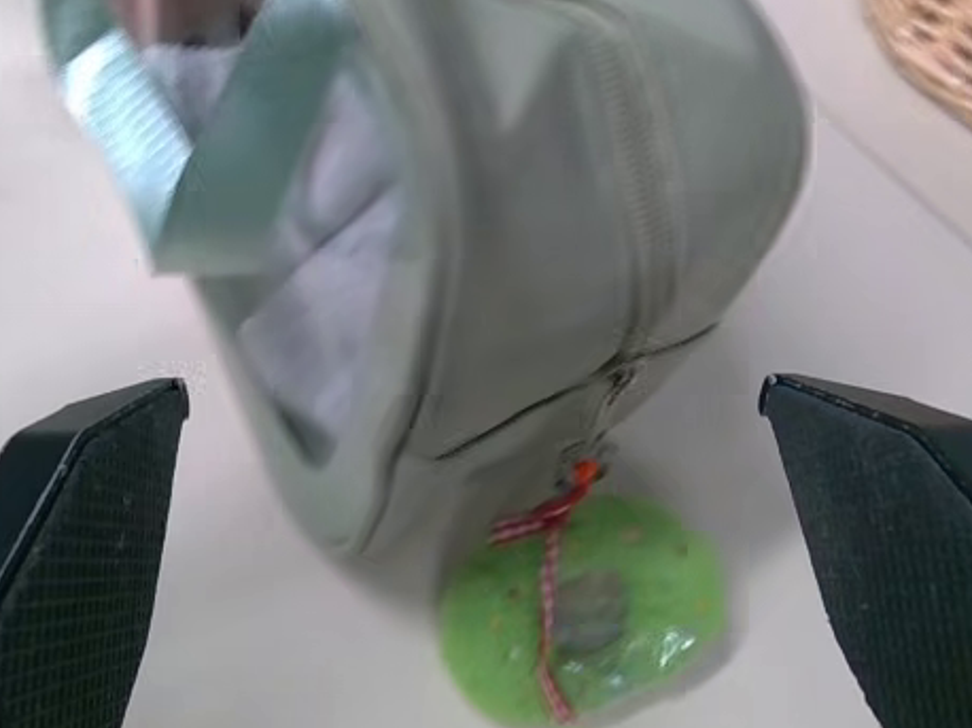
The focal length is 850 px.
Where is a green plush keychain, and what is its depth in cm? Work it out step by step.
Location: (591, 599)
Opposite edges: (465, 691), (683, 528)
Size in pixels = √((683 - 465)² + (691 - 528)²) = 272 px
Actual size ≈ 7.8 cm
Distance from the camera = focal length · actual size / size in pixels = 850 · 7.8 / 272 = 24.4 cm
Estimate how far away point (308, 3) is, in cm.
14.2
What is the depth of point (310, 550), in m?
0.24
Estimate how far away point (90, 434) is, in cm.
7.8
